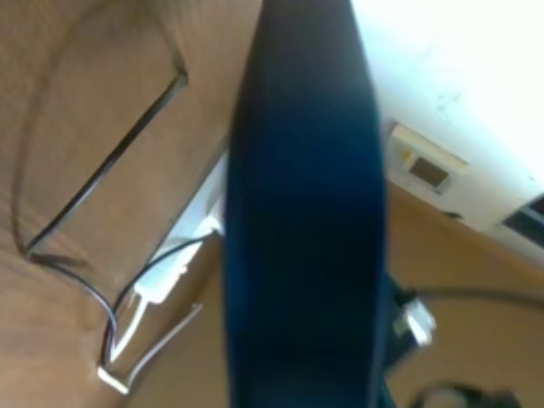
- So how far away from us is point <334, 233> in this picture in centimetres?
- 4.9 cm.
- What distance separates point <478, 122> from the camera in centimetres?
- 73.9 cm.
- Which is closer to where the photo was taken from, point <314, 228> or point <35, 170>?
- Point <314, 228>.
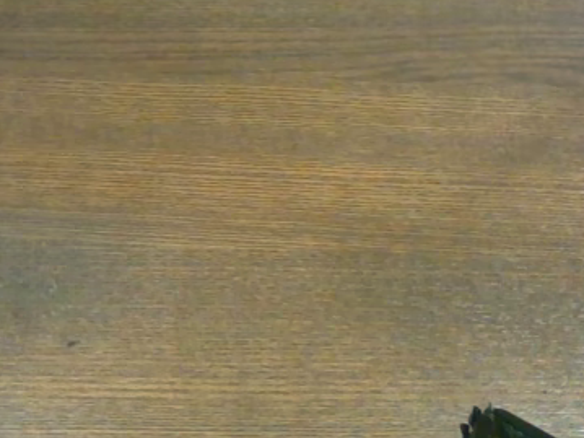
- So how far away from us is point <373, 256> in this picture in centimetres?
- 26.2 cm.
- What distance separates point <8, 331> from the camera in centimetres?
- 22.8 cm.
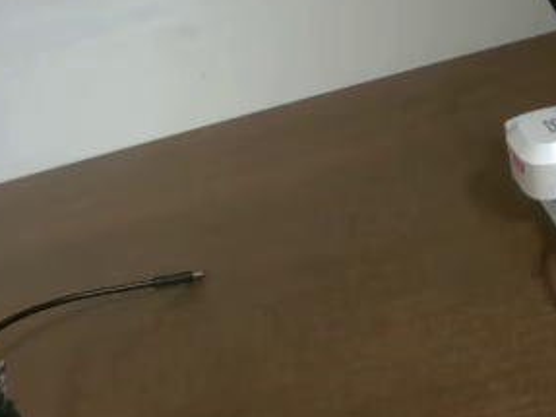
- So how far away from us is point <260, 103> in this picture in centimetres?
- 62.3 cm.
- What distance separates point <132, 332> from the camera in centimetres?
- 40.2 cm.
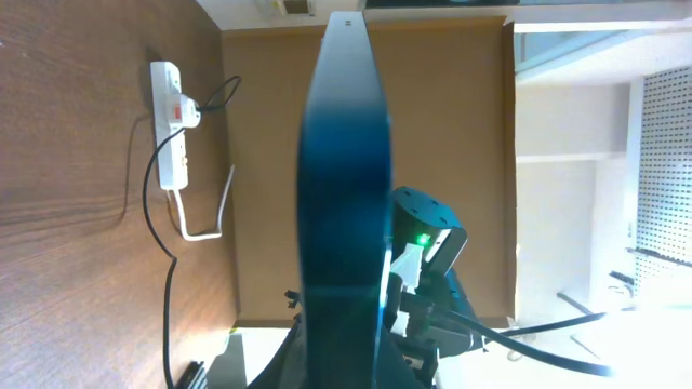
- So how far away from us is point <571, 65> in this picture in centimetres?
- 166.9 cm.
- What distance separates point <267, 135> from the camera in centimetres?
- 98.1 cm.
